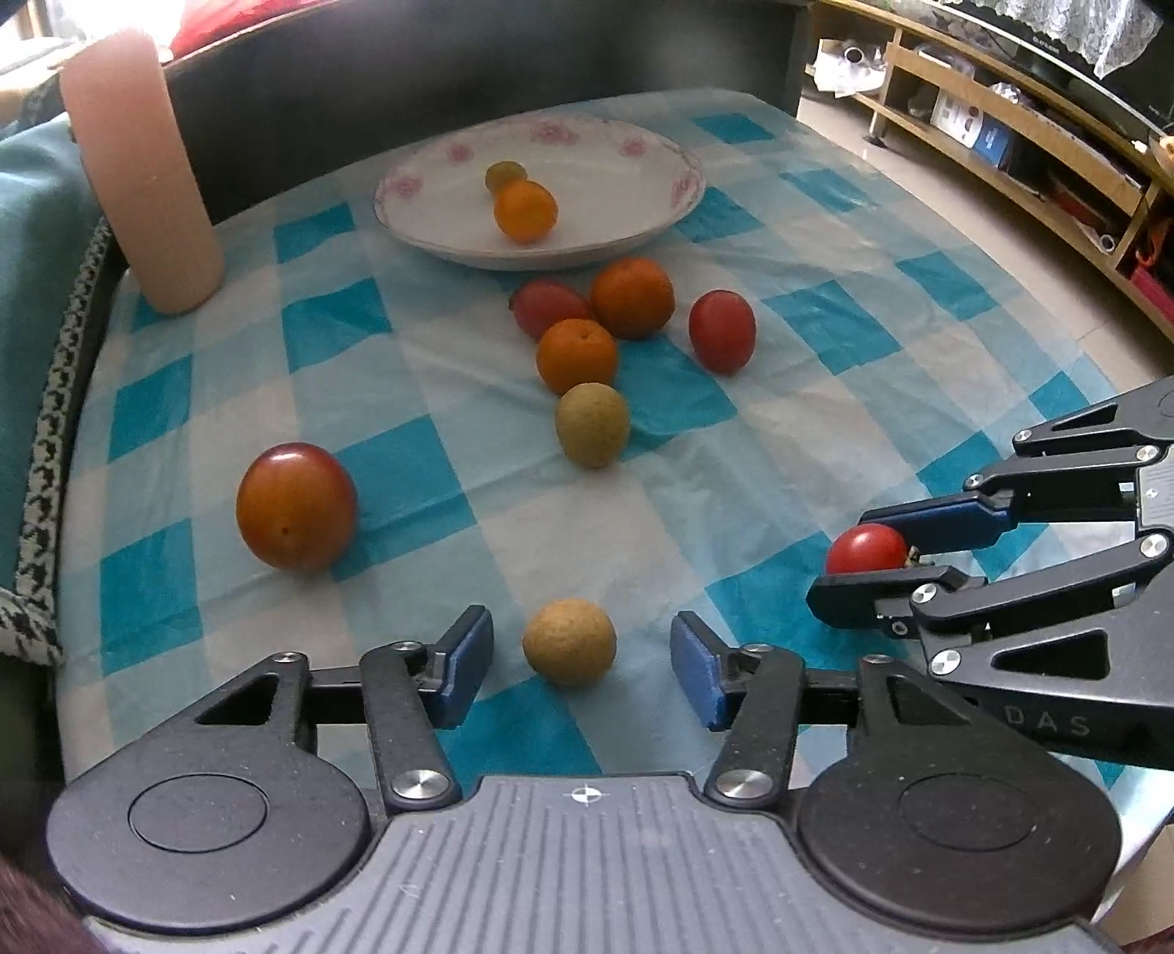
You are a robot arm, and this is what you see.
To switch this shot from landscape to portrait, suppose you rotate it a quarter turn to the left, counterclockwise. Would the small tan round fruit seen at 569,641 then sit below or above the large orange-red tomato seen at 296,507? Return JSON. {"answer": "above"}
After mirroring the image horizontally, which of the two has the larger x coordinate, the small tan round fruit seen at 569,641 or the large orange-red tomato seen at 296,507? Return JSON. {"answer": "the large orange-red tomato"}
